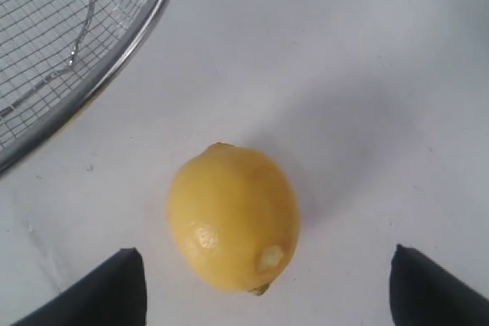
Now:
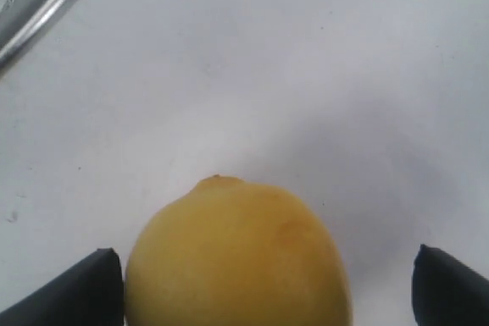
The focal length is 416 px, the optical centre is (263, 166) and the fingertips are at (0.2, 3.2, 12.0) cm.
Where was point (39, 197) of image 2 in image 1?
[106, 156]
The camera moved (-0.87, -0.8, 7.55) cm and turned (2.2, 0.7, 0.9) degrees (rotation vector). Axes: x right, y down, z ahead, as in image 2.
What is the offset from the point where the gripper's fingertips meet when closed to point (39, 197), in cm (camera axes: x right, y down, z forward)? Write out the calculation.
Match in image 1: (106, 156)
Lens distortion: small
Without the rotation = (106, 156) rotated by (-2.2, -0.7, -0.9) degrees = (100, 174)
Disparity in x = 100 - 39 = 61 px
Pixels from centre = 100 - 263 = -163 px
Depth = (focal length × move right - pixels from centre × move ahead) / disparity = (416 × (-0.87) - (-163) × 7.55) / 61 = (-361.92 - (-1230.65)) / 61 = 868.73 / 61 = 14.2 cm
Right of the camera ≈ -7.5 cm
Down from the camera ≈ 1.0 cm
Offset = (right, down, depth) - fingertips = (-7.5, 1.0, 14.2) - (0.2, 3.2, 12.0) = (-7.7, -2.2, 2.2) cm
Between the fingers? no
